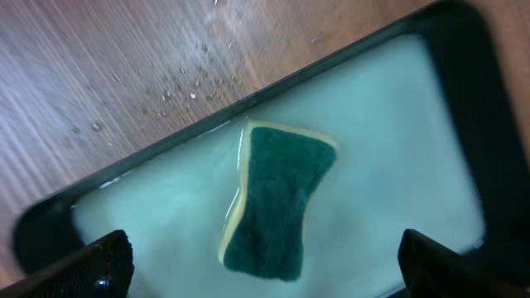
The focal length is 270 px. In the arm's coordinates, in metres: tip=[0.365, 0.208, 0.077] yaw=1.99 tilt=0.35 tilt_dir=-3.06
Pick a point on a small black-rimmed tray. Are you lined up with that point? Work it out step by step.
Small black-rimmed tray: pixel (448, 25)
Spot straight below the gripper: (249, 185)
Gap right in the picture ≈ 0.115 m
Gap up in the picture ≈ 0.098 m
Picture right, in the arm's axes = (cos(yaw), sin(yaw)) = (cos(1.99), sin(1.99)) = (-0.407, 0.913)
Picture up, in the arm's axes = (-sin(yaw), cos(yaw)) = (-0.913, -0.407)
Move = gap right × picture right + gap up × picture up = 0.115 × (-0.407, 0.913) + 0.098 × (-0.913, -0.407) = (-0.136, 0.065) m
New position = tip + move = (0.365, 0.208) + (-0.136, 0.065) = (0.229, 0.273) m
Distance to move = √((-0.136)² + 0.065²) = 0.151 m
Lined up (within 0.02 m)? 0.151 ≥ 0.02, so no
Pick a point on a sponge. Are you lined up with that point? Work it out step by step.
Sponge: pixel (287, 156)
Spot straight below the gripper: (249, 185)
Gap right in the picture ≈ 0.026 m
Gap up in the picture ≈ 0.018 m
Picture right, in the arm's axes = (cos(yaw), sin(yaw)) = (cos(1.99), sin(1.99)) = (-0.407, 0.913)
Picture up, in the arm's axes = (-sin(yaw), cos(yaw)) = (-0.913, -0.407)
Move = gap right × picture right + gap up × picture up = 0.026 × (-0.407, 0.913) + 0.018 × (-0.913, -0.407) = (-0.027, 0.016) m
New position = tip + move = (0.365, 0.208) + (-0.027, 0.016) = (0.338, 0.224) m
Distance to move = √((-0.027)² + 0.016²) = 0.031 m
Lined up (within 0.02 m)? 0.031 ≥ 0.02, so no
